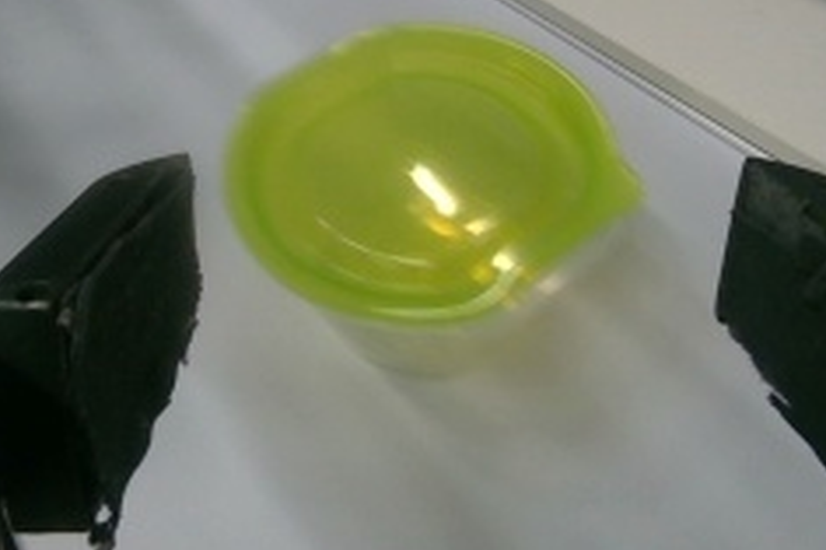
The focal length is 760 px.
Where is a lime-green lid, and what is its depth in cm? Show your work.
Pixel: (428, 173)
Endpoints: (263, 265), (579, 84)
Size in pixels = sqrt((579 - 263)**2 + (265 - 84)**2) = 364 px
Actual size ~ 10.0 cm
Depth = focal length * actual size / size in pixels = 760 * 10.0 / 364 = 20.9 cm
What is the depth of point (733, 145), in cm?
27.6
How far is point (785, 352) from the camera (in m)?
0.084
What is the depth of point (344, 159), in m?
0.215
